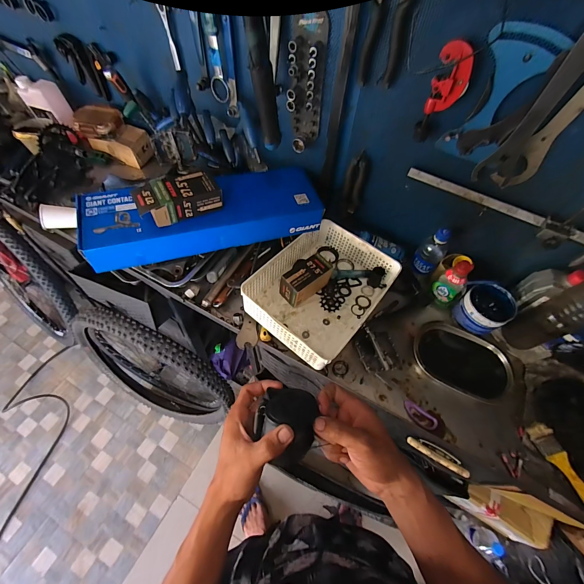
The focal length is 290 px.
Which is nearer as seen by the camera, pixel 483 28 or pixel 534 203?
pixel 483 28

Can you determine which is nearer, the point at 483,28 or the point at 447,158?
the point at 483,28

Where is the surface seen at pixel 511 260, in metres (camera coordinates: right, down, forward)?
(0.507, -0.072, 0.677)

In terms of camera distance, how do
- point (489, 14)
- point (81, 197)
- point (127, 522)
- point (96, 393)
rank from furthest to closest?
1. point (96, 393)
2. point (127, 522)
3. point (81, 197)
4. point (489, 14)

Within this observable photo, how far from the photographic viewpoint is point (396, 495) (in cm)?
33.4

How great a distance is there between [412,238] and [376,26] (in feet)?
1.404

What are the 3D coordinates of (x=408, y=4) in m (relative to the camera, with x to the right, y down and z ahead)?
(0.175, -0.432, 0.439)

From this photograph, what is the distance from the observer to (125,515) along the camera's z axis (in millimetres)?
1164

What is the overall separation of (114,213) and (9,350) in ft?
4.635

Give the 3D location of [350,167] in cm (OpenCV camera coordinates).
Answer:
(13.7, -29.4, 68.9)

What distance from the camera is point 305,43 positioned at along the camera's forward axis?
0.545 metres

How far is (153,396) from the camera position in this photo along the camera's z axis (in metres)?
1.364

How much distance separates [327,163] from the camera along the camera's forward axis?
2.346 feet

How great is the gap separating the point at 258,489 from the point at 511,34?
149.0cm

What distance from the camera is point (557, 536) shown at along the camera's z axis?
0.902m

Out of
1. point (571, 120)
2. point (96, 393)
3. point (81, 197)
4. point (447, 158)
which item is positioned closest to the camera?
point (571, 120)

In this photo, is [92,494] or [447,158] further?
[92,494]

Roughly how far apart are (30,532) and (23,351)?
794mm

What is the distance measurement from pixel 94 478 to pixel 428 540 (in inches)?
55.53

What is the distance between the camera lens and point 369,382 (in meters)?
0.641

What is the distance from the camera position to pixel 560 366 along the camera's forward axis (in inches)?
26.63

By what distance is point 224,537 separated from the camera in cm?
33.1

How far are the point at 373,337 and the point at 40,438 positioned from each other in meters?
1.522
